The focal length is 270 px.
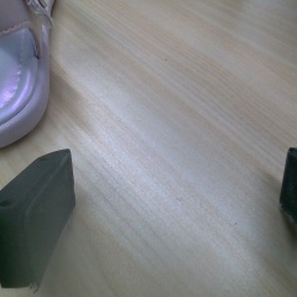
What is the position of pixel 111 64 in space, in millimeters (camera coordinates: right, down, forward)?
(-19, -43, 138)

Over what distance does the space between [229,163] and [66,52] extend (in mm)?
102

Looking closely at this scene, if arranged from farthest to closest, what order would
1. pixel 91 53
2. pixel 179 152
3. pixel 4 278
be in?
pixel 91 53 → pixel 179 152 → pixel 4 278

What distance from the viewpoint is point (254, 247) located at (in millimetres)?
93

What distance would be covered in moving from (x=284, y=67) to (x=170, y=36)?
6.2cm

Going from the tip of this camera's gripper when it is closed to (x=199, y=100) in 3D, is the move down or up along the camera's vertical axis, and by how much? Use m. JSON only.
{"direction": "up", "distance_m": 0.031}

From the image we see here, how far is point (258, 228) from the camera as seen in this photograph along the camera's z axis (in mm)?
97

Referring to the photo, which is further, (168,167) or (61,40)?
(61,40)

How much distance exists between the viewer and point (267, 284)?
3.45 inches

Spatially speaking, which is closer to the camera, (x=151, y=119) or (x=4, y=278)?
(x=4, y=278)

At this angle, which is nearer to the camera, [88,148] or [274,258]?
[274,258]

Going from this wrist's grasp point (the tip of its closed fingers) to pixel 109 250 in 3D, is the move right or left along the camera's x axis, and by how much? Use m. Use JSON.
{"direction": "left", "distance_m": 0.025}

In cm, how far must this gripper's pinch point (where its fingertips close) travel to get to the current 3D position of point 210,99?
3.9

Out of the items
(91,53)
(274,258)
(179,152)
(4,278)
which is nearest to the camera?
(4,278)

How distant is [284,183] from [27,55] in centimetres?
11.6

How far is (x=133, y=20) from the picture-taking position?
0.15 metres

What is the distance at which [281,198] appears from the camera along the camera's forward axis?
9.7 centimetres

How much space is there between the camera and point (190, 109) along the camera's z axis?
0.12m

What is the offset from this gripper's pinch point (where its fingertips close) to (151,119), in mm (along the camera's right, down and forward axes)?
(-10, -21, 9)

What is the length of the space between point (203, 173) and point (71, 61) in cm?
9.0

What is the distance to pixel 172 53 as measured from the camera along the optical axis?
0.460 ft

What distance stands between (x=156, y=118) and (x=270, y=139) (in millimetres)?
50

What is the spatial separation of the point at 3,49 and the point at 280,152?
0.13m

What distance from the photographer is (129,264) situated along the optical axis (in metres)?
0.09

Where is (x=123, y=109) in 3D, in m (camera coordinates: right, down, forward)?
(-0.012, -0.018, 0.124)

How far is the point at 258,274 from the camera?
8.9 centimetres

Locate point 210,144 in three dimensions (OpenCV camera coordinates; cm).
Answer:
(2.7, -0.2, 11.4)
